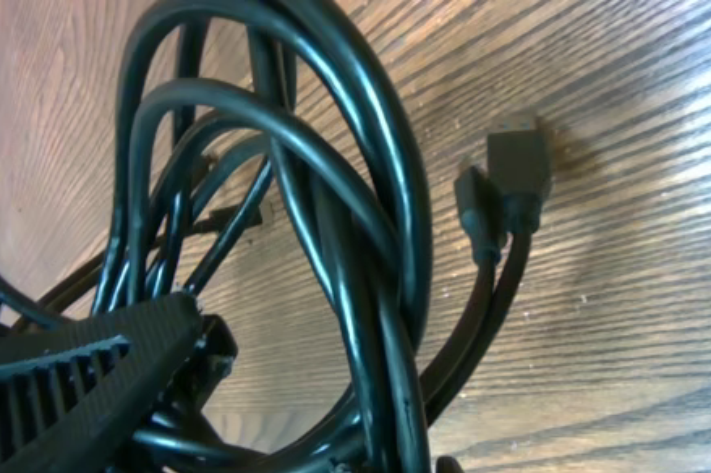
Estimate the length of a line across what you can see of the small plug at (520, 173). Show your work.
Actual size ~ 1.6 cm
Edge pixels: (488, 173), (549, 173)
Size in pixels = 549 - 488 = 61 px
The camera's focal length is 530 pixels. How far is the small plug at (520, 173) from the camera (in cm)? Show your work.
Depth = focal length * actual size / size in pixels = 530 * 1.6 / 61 = 13.9 cm
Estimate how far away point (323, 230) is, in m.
0.084
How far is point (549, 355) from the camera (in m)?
0.176
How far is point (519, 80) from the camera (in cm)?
15.5
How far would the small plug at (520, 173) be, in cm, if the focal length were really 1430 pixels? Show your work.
Depth = focal length * actual size / size in pixels = 1430 * 1.6 / 61 = 37.5 cm
